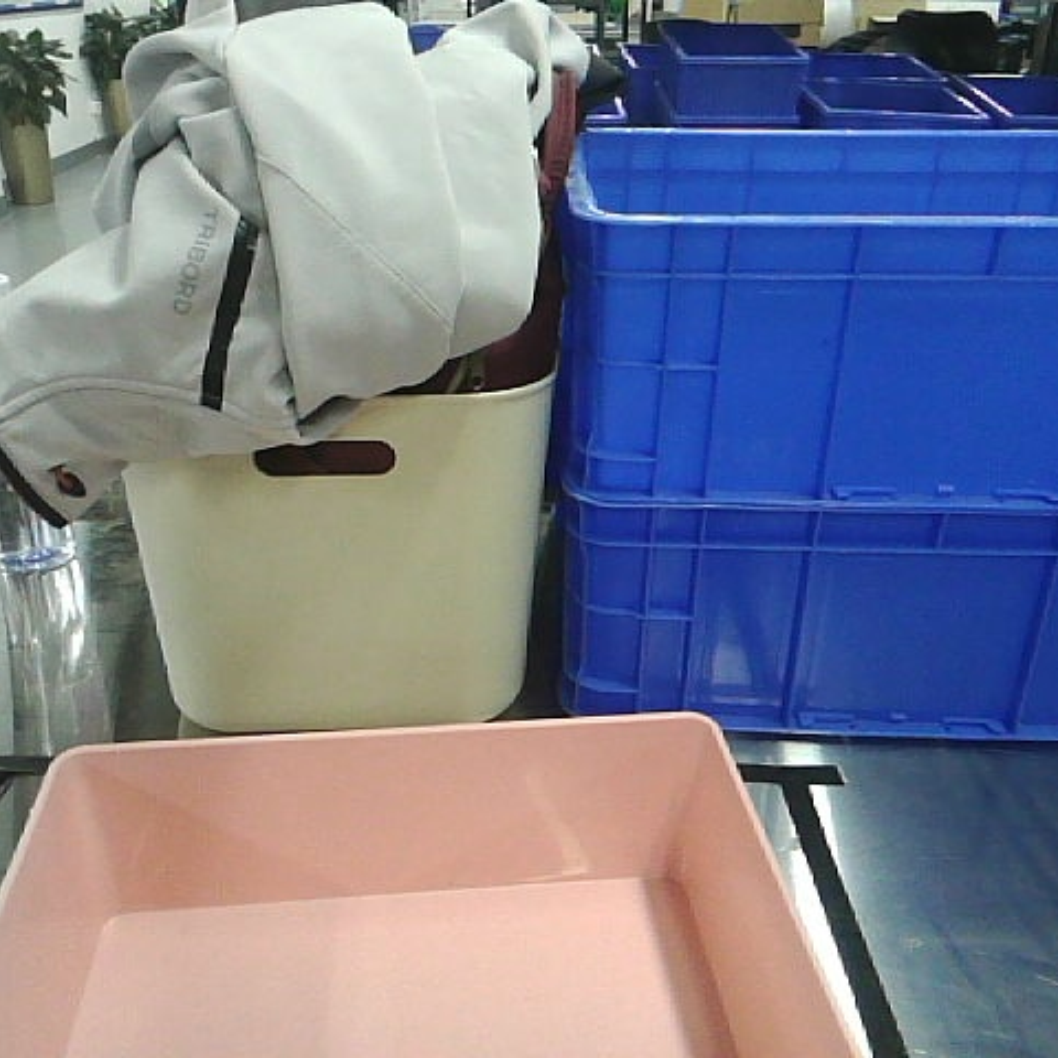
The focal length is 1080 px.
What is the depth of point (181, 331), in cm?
47.1
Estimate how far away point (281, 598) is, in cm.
63.1
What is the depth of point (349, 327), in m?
0.48
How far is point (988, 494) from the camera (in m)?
0.61
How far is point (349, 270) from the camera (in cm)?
47.0
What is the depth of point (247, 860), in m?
0.55
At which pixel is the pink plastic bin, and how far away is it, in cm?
(613, 878), 57.4 cm
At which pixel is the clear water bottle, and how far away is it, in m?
(31, 541), 0.870 m
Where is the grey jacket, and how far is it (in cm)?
(300, 214), 45.9 cm
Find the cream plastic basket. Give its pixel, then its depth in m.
(378, 567), 0.626 m
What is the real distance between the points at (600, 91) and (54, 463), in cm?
50.8
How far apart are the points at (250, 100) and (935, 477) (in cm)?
41.4
